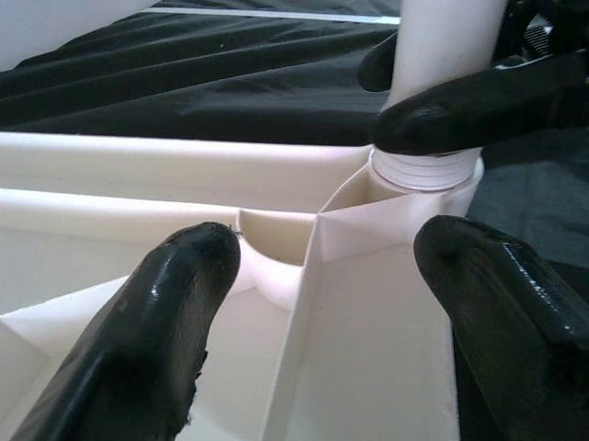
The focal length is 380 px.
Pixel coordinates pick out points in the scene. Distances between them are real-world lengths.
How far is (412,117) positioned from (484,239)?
61mm

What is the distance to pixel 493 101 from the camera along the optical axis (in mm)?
121

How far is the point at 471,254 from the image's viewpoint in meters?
0.08

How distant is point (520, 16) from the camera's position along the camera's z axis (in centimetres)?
14.7

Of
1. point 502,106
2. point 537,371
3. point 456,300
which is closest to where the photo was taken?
point 537,371

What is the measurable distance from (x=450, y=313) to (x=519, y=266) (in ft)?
0.08

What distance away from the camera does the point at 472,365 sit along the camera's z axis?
0.249 feet

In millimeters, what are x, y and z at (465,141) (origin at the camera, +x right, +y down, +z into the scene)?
(54, -26, 121)

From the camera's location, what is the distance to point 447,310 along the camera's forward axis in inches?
3.42

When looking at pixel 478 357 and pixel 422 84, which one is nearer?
pixel 478 357

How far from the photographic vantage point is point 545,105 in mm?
119

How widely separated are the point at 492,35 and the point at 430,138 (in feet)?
0.15

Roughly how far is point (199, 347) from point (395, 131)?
0.09 meters

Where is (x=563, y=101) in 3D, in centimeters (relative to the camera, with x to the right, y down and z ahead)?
(8.5, -3.8, 11.8)

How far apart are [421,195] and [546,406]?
0.377ft

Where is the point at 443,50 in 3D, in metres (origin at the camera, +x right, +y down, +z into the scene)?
(0.051, -0.059, 0.129)

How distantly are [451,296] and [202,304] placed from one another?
5.5cm

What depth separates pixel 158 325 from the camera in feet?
0.20

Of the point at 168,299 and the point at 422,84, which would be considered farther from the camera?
the point at 422,84

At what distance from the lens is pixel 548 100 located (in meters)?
0.12

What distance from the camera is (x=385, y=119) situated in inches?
5.12

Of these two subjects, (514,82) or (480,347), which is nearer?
(480,347)

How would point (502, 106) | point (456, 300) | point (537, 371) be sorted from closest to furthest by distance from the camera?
point (537, 371), point (456, 300), point (502, 106)
